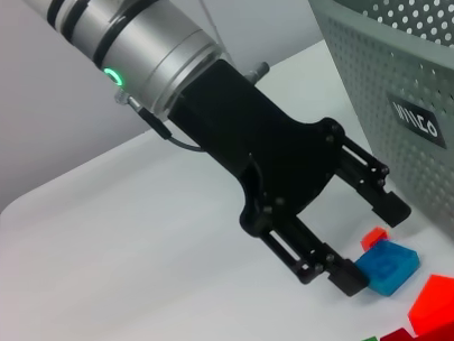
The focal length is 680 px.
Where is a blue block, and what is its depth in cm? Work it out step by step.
Pixel: (389, 264)
Edge pixels: (370, 281), (406, 248)
Size in the image = √((406 − 370)² + (281 − 248)²) = 49 px
True size ≈ 2.9 cm
Distance from the camera = focal length × true size / size in the image = 680 × 2.9 / 49 = 40.2 cm
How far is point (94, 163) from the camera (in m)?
0.722
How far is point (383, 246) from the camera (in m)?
0.409
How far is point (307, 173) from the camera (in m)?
0.377
